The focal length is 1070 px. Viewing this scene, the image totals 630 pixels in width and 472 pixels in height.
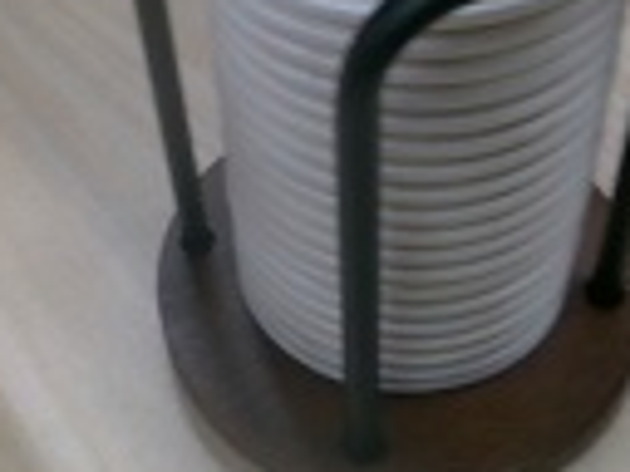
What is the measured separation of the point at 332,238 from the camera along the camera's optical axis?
0.195 meters

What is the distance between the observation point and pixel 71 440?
237mm

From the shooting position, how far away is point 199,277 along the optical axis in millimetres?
248

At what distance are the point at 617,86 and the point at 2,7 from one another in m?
0.186

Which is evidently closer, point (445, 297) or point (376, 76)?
point (376, 76)

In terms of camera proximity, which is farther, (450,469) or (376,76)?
(450,469)

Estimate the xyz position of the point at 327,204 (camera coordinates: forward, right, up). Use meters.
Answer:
(0.189, 0.002, 0.006)

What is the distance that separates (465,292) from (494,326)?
0.051ft

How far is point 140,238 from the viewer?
270 millimetres

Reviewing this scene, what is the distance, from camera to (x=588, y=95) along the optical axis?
0.185m

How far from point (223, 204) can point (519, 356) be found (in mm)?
77

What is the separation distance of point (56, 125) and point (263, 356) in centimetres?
10.4

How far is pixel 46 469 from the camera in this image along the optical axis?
0.233m

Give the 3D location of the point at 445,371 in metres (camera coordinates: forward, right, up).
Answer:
(0.223, 0.025, -0.026)

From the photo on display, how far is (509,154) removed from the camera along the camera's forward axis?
0.180m

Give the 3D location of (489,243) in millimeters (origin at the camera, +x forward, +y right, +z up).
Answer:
(196, 30, -1)

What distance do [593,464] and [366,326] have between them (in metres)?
0.075

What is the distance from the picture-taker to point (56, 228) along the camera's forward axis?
274 mm

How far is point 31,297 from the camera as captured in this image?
0.853 ft
